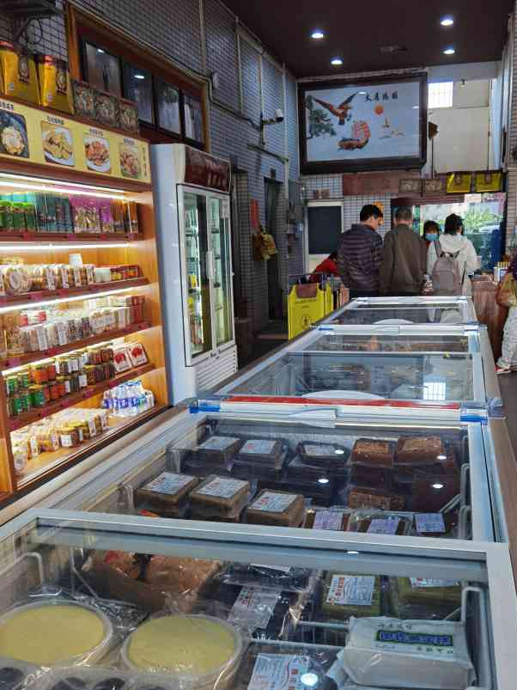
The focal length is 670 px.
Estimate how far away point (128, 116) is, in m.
4.541
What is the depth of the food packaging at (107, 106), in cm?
431.3
